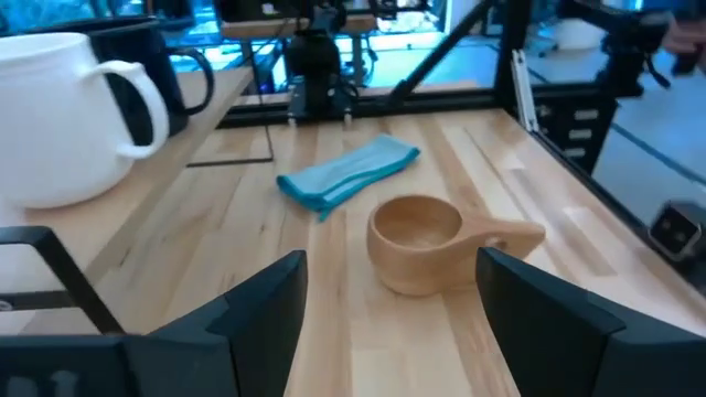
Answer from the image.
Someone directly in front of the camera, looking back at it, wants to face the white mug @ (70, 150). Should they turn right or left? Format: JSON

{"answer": "right"}

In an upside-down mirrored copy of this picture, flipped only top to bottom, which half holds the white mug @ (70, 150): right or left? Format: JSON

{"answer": "left"}

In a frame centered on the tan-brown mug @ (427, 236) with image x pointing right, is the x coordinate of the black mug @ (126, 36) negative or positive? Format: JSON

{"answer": "negative"}

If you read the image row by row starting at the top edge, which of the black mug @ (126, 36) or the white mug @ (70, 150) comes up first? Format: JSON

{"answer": "the black mug"}

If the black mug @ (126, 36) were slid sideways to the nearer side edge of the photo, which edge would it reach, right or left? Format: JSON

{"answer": "left"}

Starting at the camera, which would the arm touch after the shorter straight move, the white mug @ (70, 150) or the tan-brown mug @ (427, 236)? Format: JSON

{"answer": "the white mug"}

